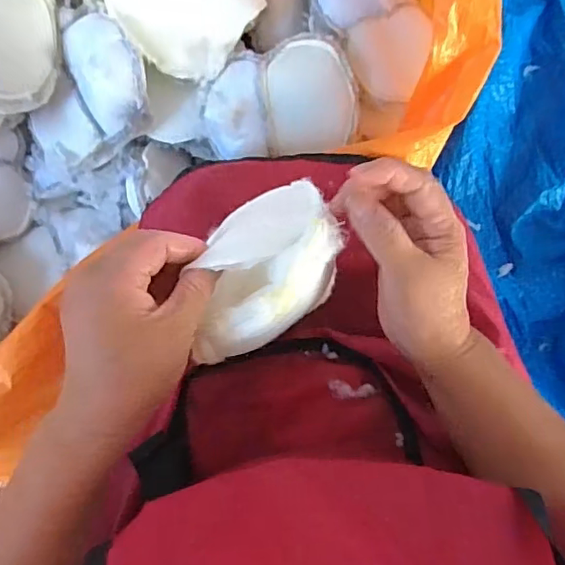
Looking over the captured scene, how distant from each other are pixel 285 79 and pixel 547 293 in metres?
0.517

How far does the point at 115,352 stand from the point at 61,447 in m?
0.063

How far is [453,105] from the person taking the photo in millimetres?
584

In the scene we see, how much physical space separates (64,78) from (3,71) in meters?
0.066

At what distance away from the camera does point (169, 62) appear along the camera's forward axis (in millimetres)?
625

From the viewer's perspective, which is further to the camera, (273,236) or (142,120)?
(142,120)

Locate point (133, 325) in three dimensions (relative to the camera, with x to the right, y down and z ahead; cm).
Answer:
(-7.8, 2.4, 29.0)

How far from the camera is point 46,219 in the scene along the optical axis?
2.342 ft

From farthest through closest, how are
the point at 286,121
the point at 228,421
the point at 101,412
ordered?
the point at 286,121
the point at 228,421
the point at 101,412

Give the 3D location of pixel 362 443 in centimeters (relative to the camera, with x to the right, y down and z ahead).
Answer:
(6.5, 13.1, 42.2)

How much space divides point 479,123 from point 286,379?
56.6 cm

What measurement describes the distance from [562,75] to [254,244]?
68.6 centimetres

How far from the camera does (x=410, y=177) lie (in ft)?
1.067

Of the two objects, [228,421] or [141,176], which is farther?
[141,176]

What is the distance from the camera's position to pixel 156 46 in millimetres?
623

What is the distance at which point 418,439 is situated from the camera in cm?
41.9

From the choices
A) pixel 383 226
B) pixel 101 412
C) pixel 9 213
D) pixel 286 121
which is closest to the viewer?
pixel 101 412

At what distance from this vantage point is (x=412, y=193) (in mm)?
329

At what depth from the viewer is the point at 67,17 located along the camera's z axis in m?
0.601

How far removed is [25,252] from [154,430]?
414 millimetres

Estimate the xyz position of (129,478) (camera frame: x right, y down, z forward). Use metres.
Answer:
(-0.116, 0.150, 0.403)

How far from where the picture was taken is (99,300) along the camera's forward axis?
0.288 meters

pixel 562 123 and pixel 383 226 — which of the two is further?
pixel 562 123
